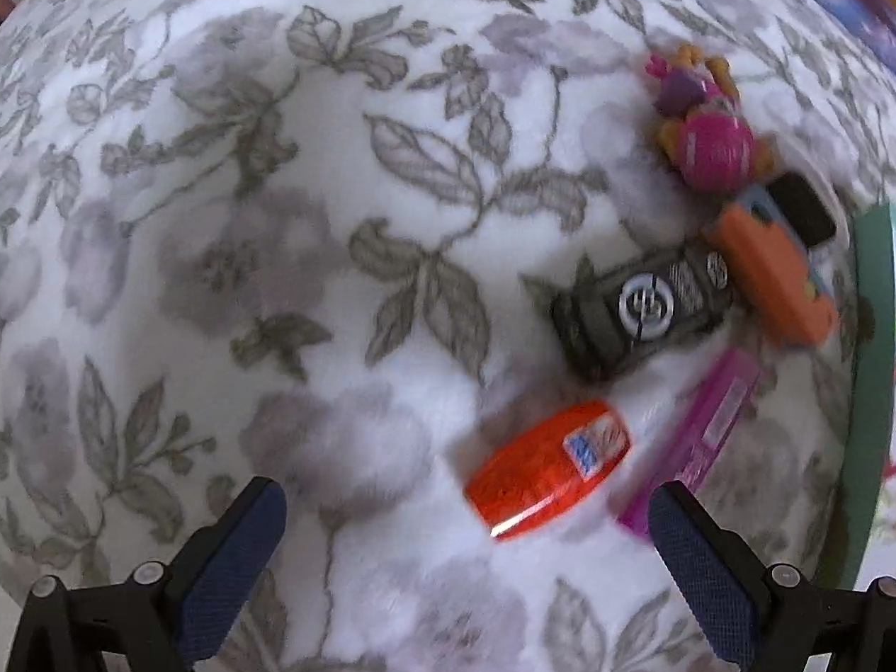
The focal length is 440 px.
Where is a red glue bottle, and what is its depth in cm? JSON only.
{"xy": [547, 466], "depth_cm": 12.0}
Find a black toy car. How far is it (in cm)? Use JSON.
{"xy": [642, 311], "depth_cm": 12.9}
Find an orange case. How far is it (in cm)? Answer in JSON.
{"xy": [775, 272], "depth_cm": 12.7}
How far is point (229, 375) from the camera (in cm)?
13.2
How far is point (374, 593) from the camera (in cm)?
12.6
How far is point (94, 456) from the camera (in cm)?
12.3
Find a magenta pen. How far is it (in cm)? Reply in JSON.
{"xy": [703, 435], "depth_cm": 13.5}
